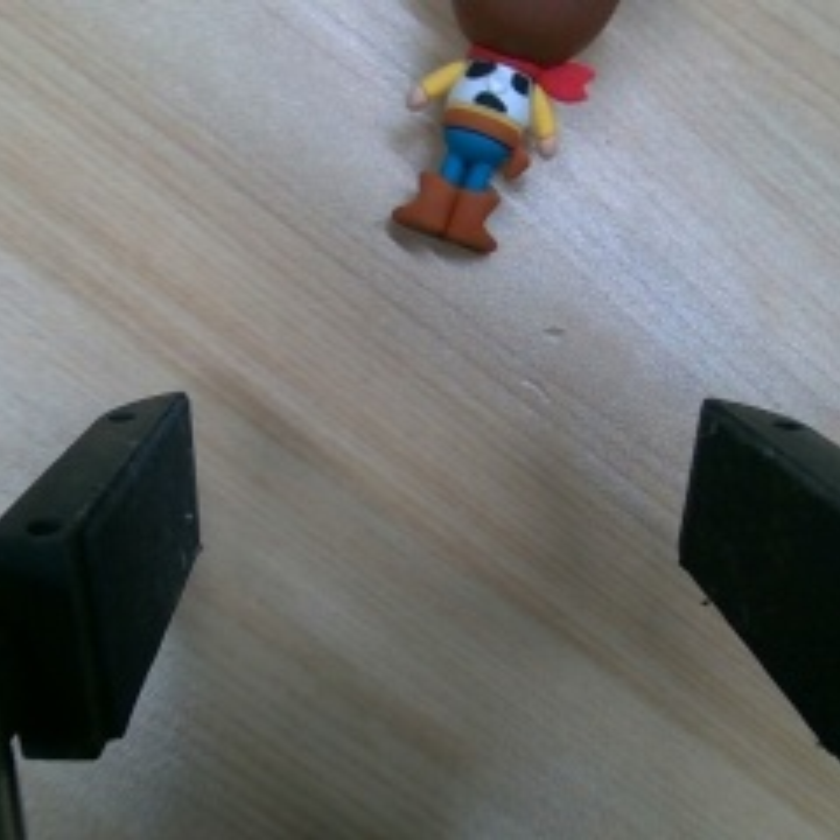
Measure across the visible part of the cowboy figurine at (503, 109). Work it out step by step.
True size ≈ 1.9 cm
Endpoints: (433, 77), (554, 133)
Size in pixels = √((554 - 433)² + (133 - 77)²) = 133 px
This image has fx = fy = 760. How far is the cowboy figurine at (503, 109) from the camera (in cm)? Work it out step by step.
Distance = focal length × true size / size in pixels = 760 × 1.9 / 133 = 10.9 cm
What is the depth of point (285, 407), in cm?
11.6
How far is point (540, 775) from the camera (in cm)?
11.9
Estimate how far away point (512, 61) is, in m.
0.105
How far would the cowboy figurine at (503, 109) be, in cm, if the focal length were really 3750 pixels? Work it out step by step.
Distance = focal length × true size / size in pixels = 3750 × 1.9 / 133 = 53.6 cm
